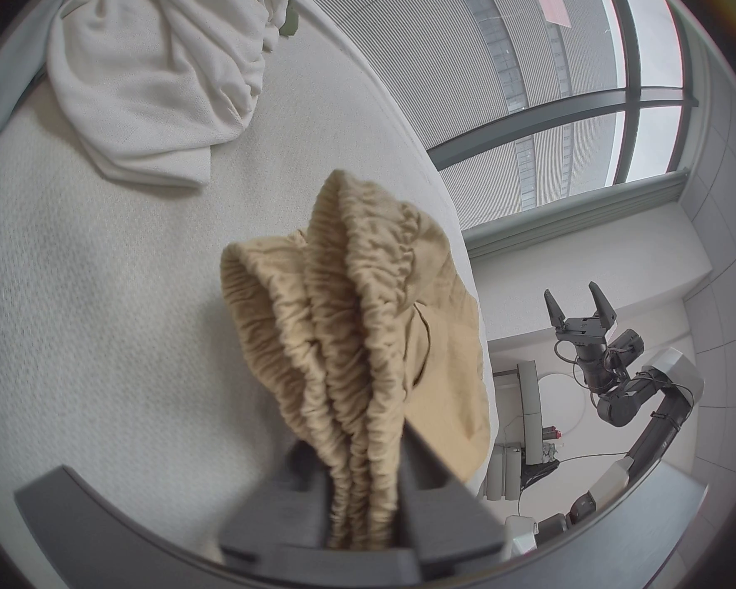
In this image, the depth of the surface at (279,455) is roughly 0.066 m.
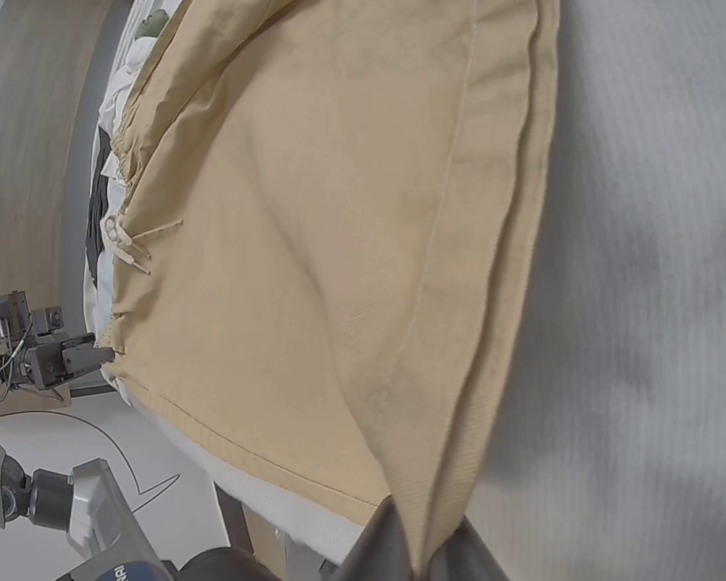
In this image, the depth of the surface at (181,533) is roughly 1.012 m.
